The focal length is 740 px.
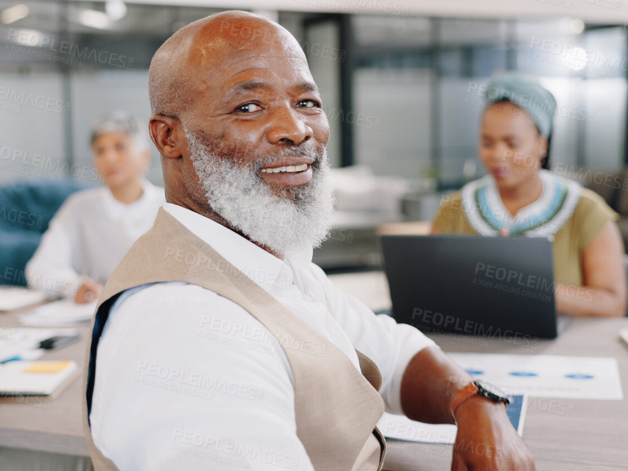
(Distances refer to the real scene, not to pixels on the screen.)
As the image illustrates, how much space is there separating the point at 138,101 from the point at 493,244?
21.4ft

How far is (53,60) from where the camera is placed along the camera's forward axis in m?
7.31

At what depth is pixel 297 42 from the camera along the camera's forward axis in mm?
1042

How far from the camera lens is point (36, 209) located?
462 cm

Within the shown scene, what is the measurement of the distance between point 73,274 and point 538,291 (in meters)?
1.77

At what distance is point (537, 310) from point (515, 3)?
8.58 metres

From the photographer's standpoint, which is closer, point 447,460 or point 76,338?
point 447,460

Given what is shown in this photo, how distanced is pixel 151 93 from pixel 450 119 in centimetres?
899

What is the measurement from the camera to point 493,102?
241 centimetres

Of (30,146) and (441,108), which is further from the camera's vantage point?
(441,108)

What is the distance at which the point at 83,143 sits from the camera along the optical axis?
7.52 metres

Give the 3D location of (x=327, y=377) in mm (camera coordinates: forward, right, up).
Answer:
(899, 16, -172)

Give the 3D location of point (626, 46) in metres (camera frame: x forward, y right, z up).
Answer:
(9.85, 4.06, 2.46)

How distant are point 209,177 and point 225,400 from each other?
0.33 m

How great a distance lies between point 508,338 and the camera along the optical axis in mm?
1927

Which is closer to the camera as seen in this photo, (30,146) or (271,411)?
(271,411)

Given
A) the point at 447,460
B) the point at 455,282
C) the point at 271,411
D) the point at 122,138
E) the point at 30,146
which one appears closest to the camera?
the point at 271,411

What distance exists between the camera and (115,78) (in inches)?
301

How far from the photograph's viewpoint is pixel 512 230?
2328 millimetres

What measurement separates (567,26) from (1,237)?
27.0 feet

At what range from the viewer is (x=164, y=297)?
2.75ft

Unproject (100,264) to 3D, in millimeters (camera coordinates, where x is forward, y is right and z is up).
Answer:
(3079, -896, -122)

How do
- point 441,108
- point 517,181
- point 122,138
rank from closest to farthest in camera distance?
point 517,181, point 122,138, point 441,108
